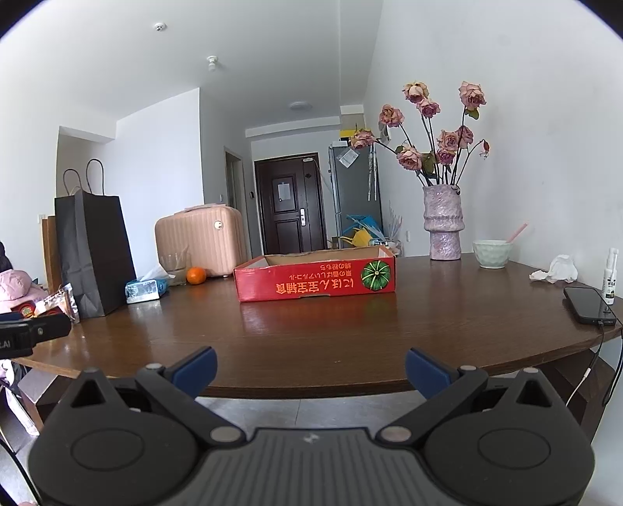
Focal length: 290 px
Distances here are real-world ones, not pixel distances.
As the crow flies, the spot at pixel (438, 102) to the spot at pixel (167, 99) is 3.2 m.
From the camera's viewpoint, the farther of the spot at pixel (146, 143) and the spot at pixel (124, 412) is the spot at pixel (146, 143).
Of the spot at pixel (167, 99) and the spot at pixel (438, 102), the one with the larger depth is the spot at pixel (167, 99).
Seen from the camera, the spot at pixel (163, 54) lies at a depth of 1.8 m.
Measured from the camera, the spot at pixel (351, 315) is 0.4 m away.
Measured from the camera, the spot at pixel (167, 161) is 2.9 m away.
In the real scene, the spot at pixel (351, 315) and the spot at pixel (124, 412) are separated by 0.4 m, point to point.
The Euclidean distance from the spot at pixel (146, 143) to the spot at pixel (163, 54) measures 1.3 m.
